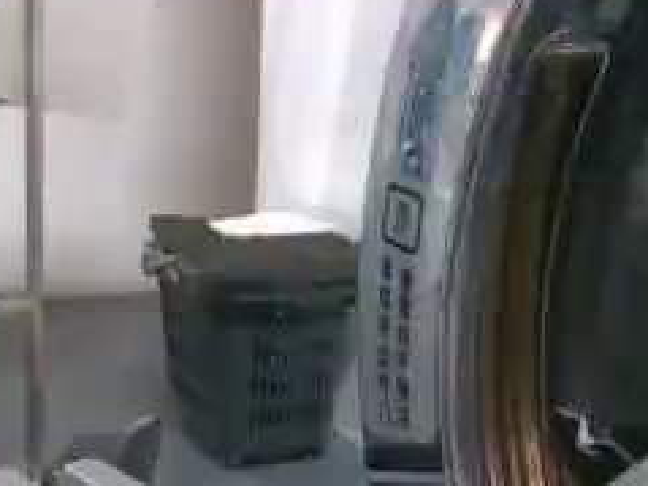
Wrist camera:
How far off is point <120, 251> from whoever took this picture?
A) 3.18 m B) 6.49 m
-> A)
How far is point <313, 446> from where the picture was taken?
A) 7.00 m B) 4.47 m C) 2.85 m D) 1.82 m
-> D)
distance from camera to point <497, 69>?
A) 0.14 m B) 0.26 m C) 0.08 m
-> B)
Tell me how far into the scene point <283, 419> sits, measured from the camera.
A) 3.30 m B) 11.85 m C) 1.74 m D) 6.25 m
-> C)
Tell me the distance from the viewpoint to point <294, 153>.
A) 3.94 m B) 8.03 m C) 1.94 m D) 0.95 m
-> C)
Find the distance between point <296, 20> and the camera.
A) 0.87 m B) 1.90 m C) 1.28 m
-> B)
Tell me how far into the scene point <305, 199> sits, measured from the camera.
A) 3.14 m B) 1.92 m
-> B)
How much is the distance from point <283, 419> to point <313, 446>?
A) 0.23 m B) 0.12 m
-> B)
